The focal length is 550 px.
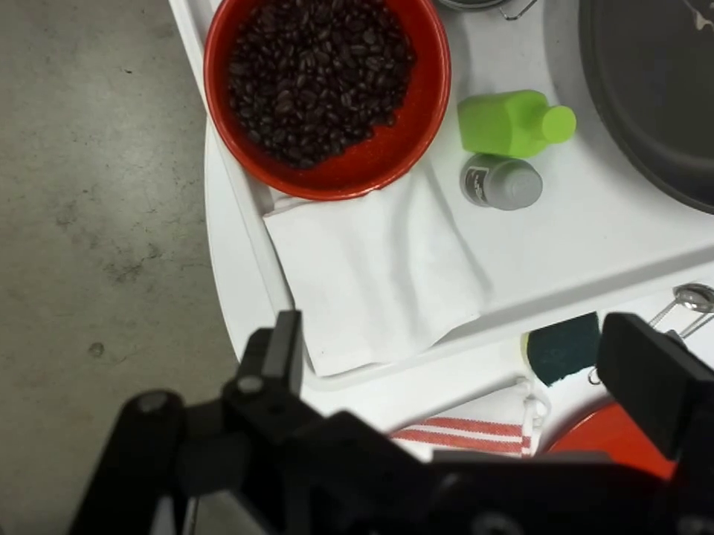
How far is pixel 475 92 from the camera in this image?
428mm

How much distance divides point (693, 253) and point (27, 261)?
47.89 inches

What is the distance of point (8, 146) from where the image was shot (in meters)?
1.095

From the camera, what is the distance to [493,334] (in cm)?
46.2

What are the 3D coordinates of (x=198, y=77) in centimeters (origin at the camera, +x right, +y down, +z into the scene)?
(-11.1, -13.3, 38.0)

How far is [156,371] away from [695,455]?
1.303 meters

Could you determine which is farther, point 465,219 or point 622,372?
point 465,219

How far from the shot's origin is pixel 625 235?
466mm

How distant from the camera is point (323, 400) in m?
0.480

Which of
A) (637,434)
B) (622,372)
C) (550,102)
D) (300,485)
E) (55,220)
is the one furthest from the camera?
(55,220)

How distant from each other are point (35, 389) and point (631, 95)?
1329 mm

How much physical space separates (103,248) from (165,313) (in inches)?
7.70

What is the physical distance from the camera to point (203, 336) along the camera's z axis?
4.109ft

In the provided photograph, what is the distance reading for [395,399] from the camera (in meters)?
0.486

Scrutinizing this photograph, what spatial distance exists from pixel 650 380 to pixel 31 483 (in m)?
1.546

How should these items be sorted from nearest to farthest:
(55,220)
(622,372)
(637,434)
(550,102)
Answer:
1. (622,372)
2. (550,102)
3. (637,434)
4. (55,220)

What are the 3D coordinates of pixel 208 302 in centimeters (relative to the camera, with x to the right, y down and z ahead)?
(-33.7, 7.9, 123.2)

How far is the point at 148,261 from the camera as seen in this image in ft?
3.910

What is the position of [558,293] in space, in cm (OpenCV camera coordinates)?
(17.3, 2.3, 47.2)

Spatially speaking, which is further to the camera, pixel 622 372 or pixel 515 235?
pixel 515 235

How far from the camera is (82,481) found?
1.331 m

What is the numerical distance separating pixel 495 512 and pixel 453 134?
1.283 feet

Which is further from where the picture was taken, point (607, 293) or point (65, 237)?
point (65, 237)
